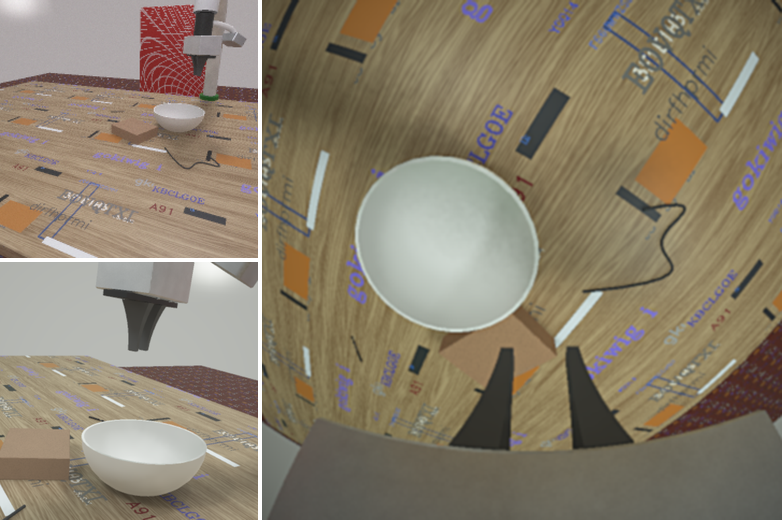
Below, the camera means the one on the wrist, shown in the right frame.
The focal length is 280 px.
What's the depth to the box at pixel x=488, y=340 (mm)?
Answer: Approximately 311 mm.
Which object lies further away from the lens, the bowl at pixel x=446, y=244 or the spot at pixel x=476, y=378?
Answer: The spot at pixel x=476, y=378 is further.
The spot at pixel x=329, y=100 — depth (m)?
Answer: Looks like 0.214 m.
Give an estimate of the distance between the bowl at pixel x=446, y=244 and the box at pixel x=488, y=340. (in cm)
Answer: Roughly 11.8 cm.
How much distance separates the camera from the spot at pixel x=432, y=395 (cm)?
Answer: Close to 41.7 cm.
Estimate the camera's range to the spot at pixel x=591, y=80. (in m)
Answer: Maybe 0.214 m.
